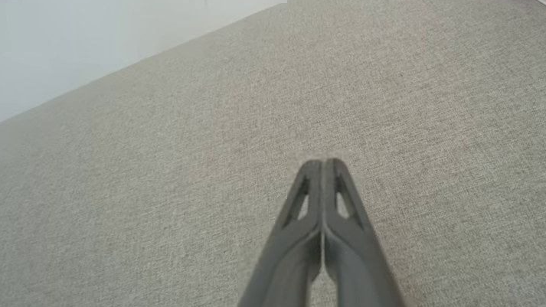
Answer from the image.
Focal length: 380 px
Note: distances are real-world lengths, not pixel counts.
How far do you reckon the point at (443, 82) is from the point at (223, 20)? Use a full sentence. The direct distance between the point at (443, 82) and the point at (223, 20) works out to 51.3 cm.
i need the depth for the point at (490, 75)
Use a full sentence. The point at (490, 75) sits 20.0 cm from the camera.
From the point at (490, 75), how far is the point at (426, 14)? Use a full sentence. Measured in 3D, the distance from the point at (490, 75) to the point at (426, 14) is 9.4 cm.
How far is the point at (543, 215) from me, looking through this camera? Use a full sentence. The photo places the point at (543, 215) at a depth of 14.5 cm.
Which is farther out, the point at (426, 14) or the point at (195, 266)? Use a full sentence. Between the point at (426, 14) and the point at (195, 266), the greater distance from the camera belongs to the point at (426, 14).
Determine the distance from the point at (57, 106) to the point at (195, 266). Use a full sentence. distance from the point at (57, 106) to the point at (195, 266) is roughly 34.8 cm
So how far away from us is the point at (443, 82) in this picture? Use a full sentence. Relative to the camera, the point at (443, 82) sits at a depth of 21.2 cm.
